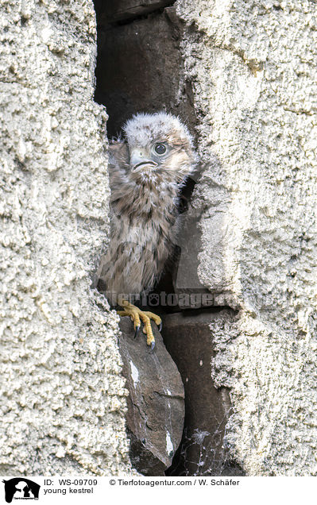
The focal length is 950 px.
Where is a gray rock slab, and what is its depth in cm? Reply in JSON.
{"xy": [151, 401], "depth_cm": 79.8}
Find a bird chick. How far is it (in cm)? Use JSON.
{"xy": [144, 207], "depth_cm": 89.6}
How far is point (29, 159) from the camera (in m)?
0.697
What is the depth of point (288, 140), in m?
0.836
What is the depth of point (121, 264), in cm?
91.1
